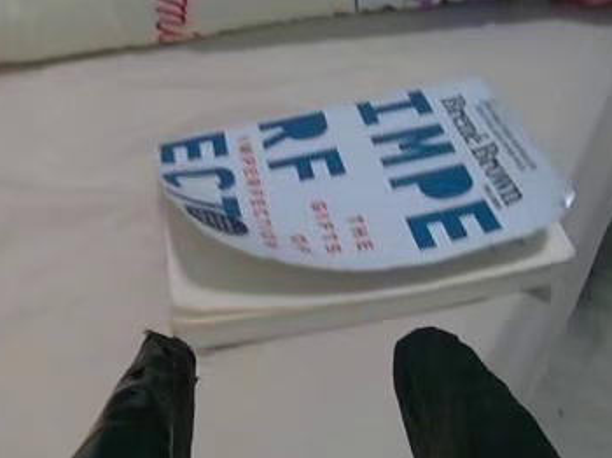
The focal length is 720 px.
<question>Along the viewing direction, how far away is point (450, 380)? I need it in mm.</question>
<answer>92 mm</answer>
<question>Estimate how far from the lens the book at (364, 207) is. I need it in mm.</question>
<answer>383 mm</answer>
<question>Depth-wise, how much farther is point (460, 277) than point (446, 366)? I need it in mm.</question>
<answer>272 mm</answer>
